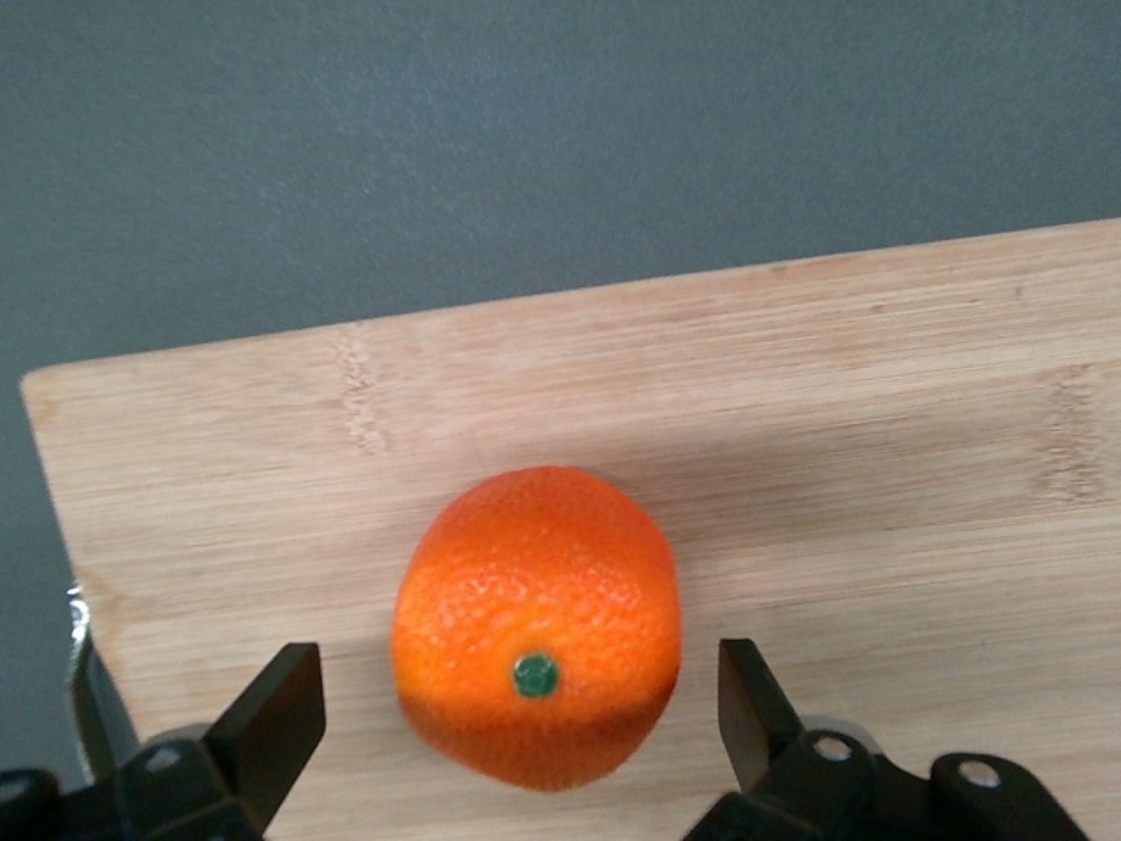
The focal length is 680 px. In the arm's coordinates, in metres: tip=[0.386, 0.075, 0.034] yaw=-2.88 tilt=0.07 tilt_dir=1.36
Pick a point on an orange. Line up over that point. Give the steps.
Orange: at (535, 649)
Spot straight below the gripper: (523, 684)
Gap right in the image ≈ 0.005 m
Gap up in the image ≈ 0.024 m
Image right, in the arm's axes = (cos(yaw), sin(yaw)) = (cos(-2.88), sin(-2.88)) = (-0.966, -0.259)
Image up, in the arm's axes = (-sin(yaw), cos(yaw)) = (0.259, -0.966)
Move = gap right × image right + gap up × image up = 0.005 × (-0.966, -0.259) + 0.024 × (0.259, -0.966) = (0.001, -0.024) m
Goal = tip + move = (0.386, 0.075) + (0.001, -0.024) = (0.387, 0.051) m
Distance to move = √(0.001² + (-0.024)²) = 0.024 m
Lined up before moving (within 0.02 m)? 0.024 ≥ 0.02, so no
